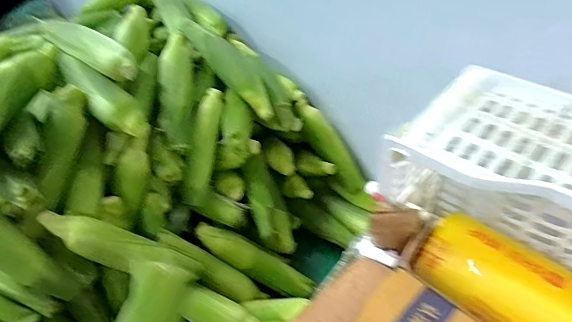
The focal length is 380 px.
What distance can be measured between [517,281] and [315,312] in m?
0.214

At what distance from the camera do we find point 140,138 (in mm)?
623

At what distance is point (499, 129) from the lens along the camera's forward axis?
0.366 m

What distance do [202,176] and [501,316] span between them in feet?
1.567

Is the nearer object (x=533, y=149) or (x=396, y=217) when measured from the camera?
(x=533, y=149)

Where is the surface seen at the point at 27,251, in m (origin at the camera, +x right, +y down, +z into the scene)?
(-0.375, 0.132, 0.557)

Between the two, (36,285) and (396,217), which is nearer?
(396,217)

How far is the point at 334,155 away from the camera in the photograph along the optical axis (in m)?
0.770

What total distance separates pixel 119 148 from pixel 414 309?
1.677ft

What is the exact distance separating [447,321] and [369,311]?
74 millimetres

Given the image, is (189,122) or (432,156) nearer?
(432,156)

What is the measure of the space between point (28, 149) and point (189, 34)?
361mm

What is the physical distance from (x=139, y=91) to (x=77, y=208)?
0.212 m

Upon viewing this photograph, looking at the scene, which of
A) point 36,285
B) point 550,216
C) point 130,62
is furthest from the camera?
point 130,62

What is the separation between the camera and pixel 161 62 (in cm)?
69.2

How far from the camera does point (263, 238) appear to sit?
0.689 meters

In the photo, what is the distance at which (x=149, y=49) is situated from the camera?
700 mm

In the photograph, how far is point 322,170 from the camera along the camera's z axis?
762mm

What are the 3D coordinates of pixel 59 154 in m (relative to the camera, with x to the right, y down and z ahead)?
(-0.335, -0.010, 0.567)

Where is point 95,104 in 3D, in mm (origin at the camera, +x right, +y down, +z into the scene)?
(-305, -91, 615)

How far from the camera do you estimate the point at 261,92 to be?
692 millimetres

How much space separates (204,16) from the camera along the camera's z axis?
817 millimetres

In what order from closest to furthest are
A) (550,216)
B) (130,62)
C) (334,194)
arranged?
1. (550,216)
2. (130,62)
3. (334,194)
